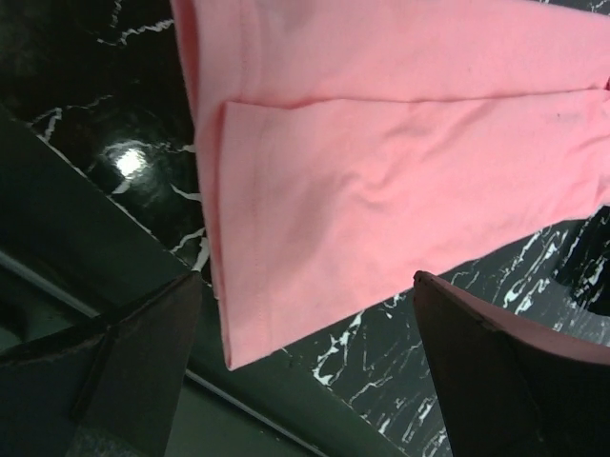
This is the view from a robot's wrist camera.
the point at x=552, y=166 depth (from camera) (cm) = 31.7
nearer the camera, the point at x=548, y=427 or the point at x=117, y=67 = point at x=548, y=427
the point at x=504, y=404 depth estimate (cm) = 8.1
distance camera to the point at x=351, y=277 (cm) = 22.2
